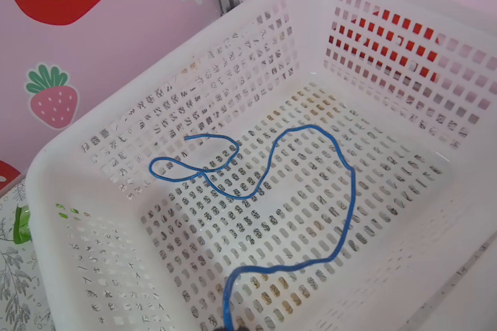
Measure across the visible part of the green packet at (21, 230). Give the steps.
Real size ≈ 4.5 cm
Edges: (20, 206), (22, 243)
Size in the image = sqrt((22 - 20)^2 + (243 - 206)^2) = 37 px
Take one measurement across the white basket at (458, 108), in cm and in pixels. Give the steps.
Real size ≈ 26.1 cm
Edges: (156, 65), (407, 317)
Size in the image = sqrt((407 - 156)^2 + (317 - 65)^2) = 356 px
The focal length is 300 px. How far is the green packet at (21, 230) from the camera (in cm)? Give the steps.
Distance from the camera = focal length * real size / size in the image = 300 * 4.5 / 37 = 36.5 cm
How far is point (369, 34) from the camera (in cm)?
28.4
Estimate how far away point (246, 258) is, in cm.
27.3
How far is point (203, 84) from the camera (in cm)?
30.5
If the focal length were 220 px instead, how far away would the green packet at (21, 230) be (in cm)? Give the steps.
Distance from the camera = focal length * real size / size in the image = 220 * 4.5 / 37 = 26.8 cm
